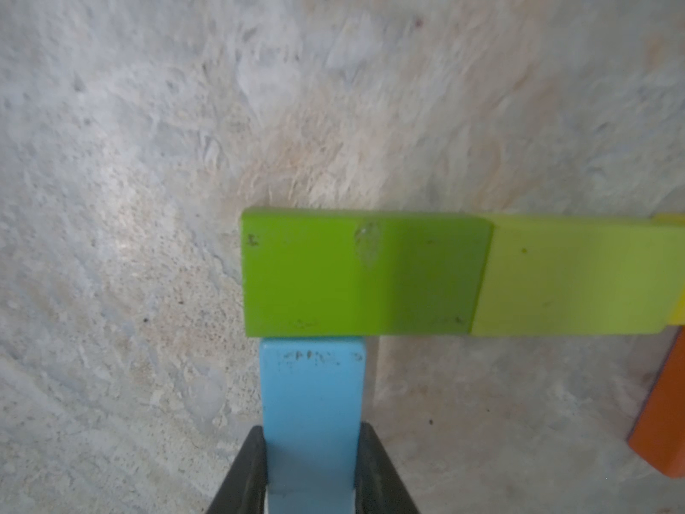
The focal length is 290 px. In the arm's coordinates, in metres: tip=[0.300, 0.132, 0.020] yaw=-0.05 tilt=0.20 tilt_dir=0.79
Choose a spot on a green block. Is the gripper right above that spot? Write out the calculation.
Green block: pixel (363, 274)
Going straight down, the gripper lands at: (310, 437)
Gap right in the image ≈ 0.011 m
Gap up in the image ≈ 0.056 m
Image right, in the arm's axes = (cos(yaw), sin(yaw)) = (cos(-0.05), sin(-0.05)) = (0.999, -0.050)
Image up, in the arm's axes = (-sin(yaw), cos(yaw)) = (0.050, 0.999)
Move = gap right · image right + gap up · image up = 0.011 · (0.999, -0.050) + 0.056 · (0.050, 0.999) = (0.014, 0.055) m
Target = tip + move = (0.300, 0.132) + (0.014, 0.055) = (0.314, 0.187) m
Length of the move = √(0.014² + 0.055²) = 0.057 m
Lined up (within 0.02 m)? 0.057 ≥ 0.02, so no
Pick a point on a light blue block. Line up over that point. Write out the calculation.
Light blue block: pixel (313, 386)
Going straight down, the gripper lands at: (310, 437)
Gap right in the image ≈ -0.001 m
Gap up in the image ≈ 0.025 m
Image right, in the arm's axes = (cos(yaw), sin(yaw)) = (cos(-0.05), sin(-0.05)) = (0.999, -0.050)
Image up, in the arm's axes = (-sin(yaw), cos(yaw)) = (0.050, 0.999)
Move = gap right · image right + gap up · image up = -0.001 · (0.999, -0.050) + 0.025 · (0.050, 0.999) = (0.000, 0.025) m
Target = tip + move = (0.300, 0.132) + (0.000, 0.025) = (0.300, 0.157) m
Length of the move = √(0.000² + 0.025²) = 0.025 m
Lined up before moving (within 0.02 m)? 0.025 ≥ 0.02, so no
